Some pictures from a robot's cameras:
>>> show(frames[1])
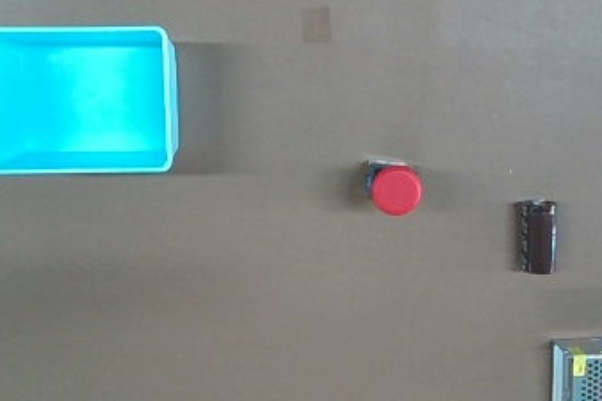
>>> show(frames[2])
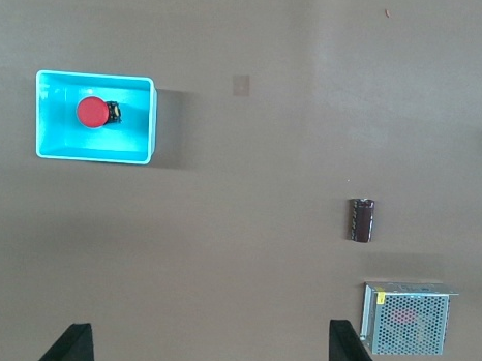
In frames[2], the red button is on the left.
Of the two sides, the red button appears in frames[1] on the right.
